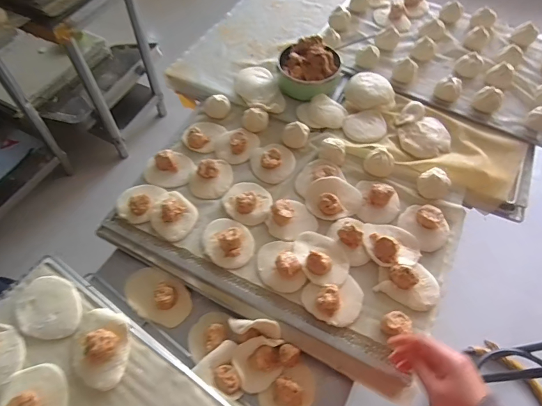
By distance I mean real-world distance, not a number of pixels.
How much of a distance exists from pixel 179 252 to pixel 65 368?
24.4cm

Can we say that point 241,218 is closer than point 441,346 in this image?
No

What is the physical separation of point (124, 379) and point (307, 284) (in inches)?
12.22

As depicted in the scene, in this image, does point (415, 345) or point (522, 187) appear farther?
point (522, 187)

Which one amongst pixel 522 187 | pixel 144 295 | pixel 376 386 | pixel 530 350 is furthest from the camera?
pixel 530 350

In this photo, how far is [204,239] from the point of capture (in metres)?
0.666

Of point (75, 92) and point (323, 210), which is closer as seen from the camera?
point (323, 210)

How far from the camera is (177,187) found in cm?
73.5

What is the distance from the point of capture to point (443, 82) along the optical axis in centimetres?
84.4

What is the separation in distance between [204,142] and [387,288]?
45.9 cm

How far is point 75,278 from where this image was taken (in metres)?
0.572

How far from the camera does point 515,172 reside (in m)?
0.763

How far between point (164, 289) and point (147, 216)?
14.5 centimetres

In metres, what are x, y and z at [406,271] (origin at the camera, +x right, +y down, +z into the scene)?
(0.218, 0.112, 0.610)

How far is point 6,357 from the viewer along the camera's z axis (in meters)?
0.493

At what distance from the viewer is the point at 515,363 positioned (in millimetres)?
1313

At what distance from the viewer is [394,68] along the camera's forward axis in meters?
0.896

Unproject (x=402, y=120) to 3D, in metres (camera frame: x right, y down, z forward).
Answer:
(0.279, -0.177, 0.802)

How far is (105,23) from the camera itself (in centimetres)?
188.0

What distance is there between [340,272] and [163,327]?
12.49 inches

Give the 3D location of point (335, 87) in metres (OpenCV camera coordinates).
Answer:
(0.154, -0.279, 0.890)

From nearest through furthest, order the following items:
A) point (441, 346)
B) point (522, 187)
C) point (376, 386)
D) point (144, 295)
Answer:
1. point (441, 346)
2. point (376, 386)
3. point (144, 295)
4. point (522, 187)

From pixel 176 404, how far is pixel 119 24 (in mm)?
2023
